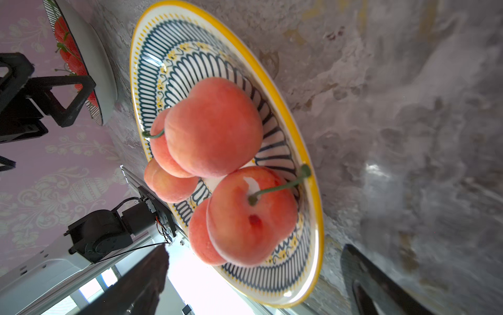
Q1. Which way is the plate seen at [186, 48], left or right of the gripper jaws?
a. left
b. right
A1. a. left

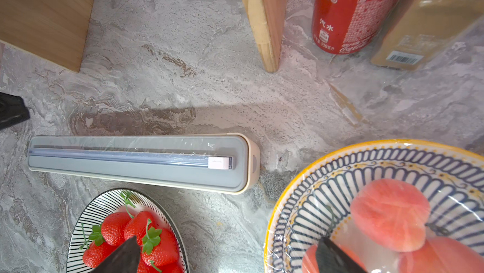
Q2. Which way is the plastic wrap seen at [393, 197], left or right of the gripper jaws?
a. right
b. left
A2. a. right

